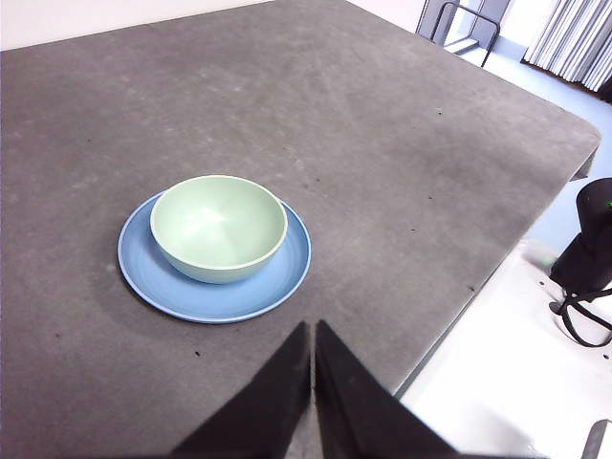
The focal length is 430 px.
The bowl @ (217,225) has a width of 13.8 centimetres.
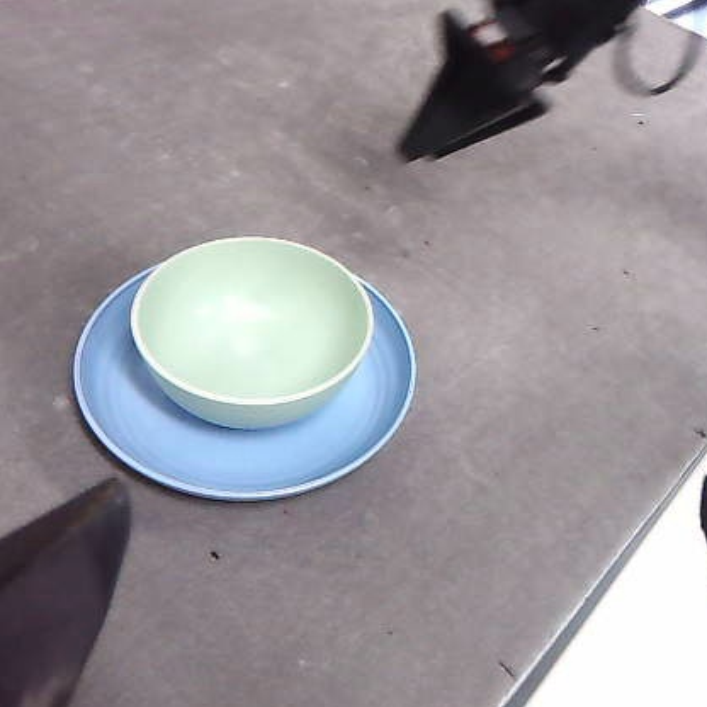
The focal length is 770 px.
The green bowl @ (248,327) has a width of 13.8 centimetres.
